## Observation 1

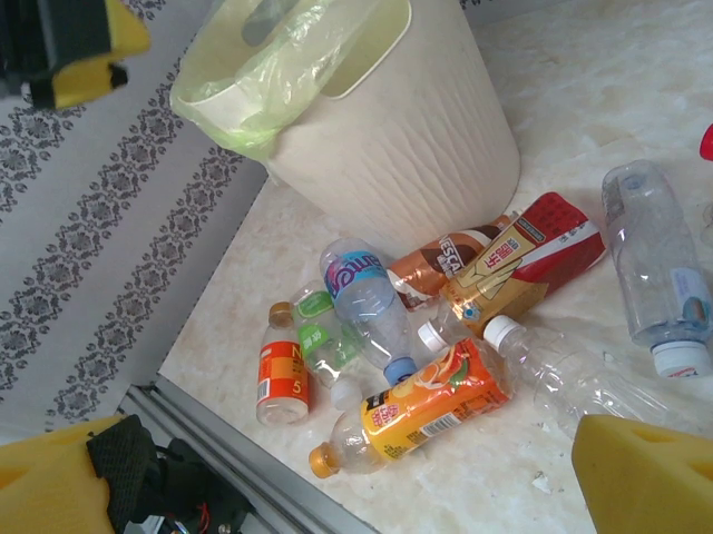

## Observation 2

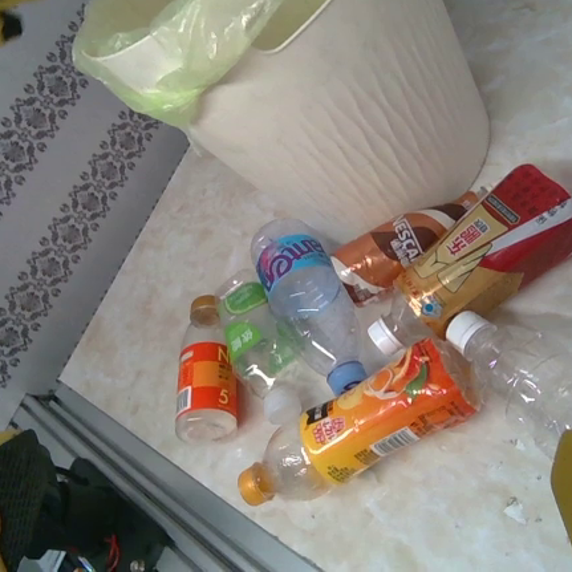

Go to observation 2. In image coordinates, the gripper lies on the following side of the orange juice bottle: left.
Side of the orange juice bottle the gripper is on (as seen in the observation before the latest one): left
